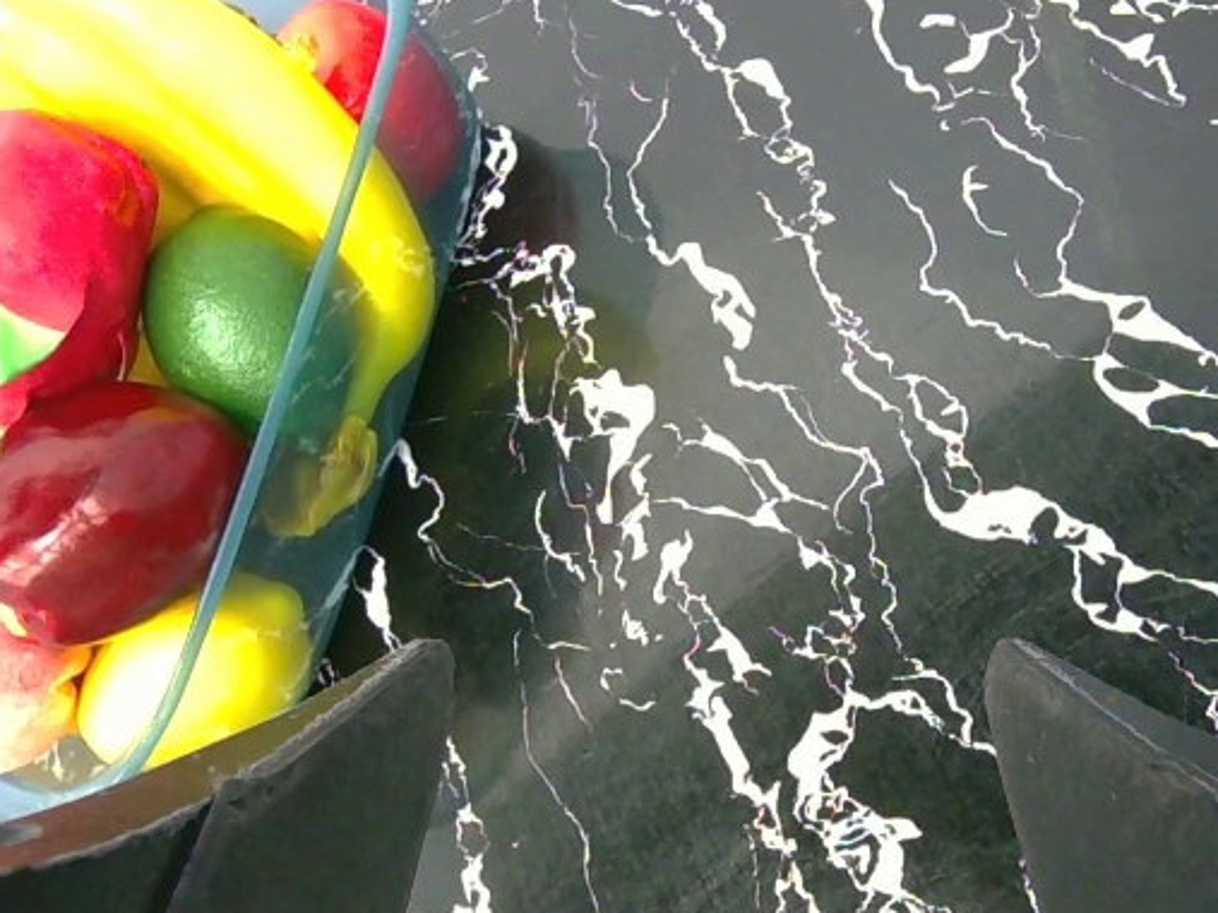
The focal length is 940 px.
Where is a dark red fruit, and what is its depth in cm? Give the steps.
Pixel: (94, 498)
Edge pixels: (3, 613), (206, 409)
Apparent span = sqrt((206 - 3)^2 + (613 - 409)^2) = 288 px
Actual span ≈ 8.3 cm
Depth = focal length * actual span / apparent span = 940 * 8.3 / 288 = 27.1 cm
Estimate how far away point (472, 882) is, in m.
0.310
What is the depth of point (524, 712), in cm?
31.7
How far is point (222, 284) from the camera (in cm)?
31.1
